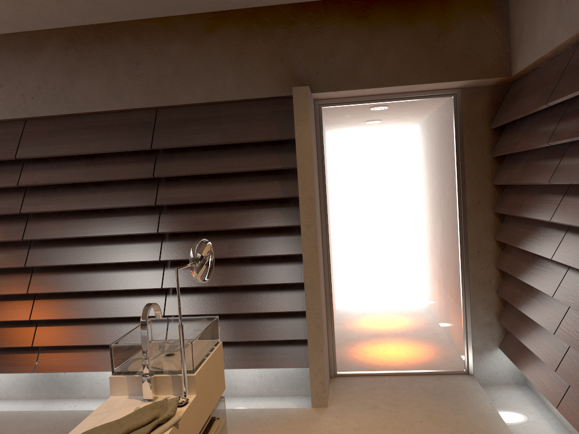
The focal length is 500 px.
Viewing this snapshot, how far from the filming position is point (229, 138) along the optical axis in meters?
3.30

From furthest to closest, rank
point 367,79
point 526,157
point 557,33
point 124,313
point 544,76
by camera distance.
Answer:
1. point 124,313
2. point 367,79
3. point 526,157
4. point 544,76
5. point 557,33

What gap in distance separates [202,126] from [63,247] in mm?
1312

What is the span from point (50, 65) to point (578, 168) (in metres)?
3.31

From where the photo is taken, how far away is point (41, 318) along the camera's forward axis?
3.52 meters

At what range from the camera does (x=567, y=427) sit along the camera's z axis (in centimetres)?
282

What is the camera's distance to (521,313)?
125 inches

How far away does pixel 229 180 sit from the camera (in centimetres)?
338

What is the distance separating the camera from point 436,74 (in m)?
3.19

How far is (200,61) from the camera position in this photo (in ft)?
11.0

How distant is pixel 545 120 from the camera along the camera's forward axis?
265 cm

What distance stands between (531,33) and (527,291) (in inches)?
58.6

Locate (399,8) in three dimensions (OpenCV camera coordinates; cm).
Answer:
(70, -133, 319)

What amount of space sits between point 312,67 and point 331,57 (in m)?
0.13

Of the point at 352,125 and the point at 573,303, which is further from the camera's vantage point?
the point at 352,125

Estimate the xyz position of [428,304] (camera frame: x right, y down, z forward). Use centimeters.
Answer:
(99, 62, 356)

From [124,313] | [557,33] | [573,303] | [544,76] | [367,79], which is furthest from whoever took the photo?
[124,313]

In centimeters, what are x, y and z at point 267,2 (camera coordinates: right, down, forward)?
(-13, -128, 299)

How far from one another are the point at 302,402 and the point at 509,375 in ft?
4.78

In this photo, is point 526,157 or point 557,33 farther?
point 526,157

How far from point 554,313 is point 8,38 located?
12.7ft

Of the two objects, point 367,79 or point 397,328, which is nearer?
point 367,79

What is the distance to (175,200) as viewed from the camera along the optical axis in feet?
11.0
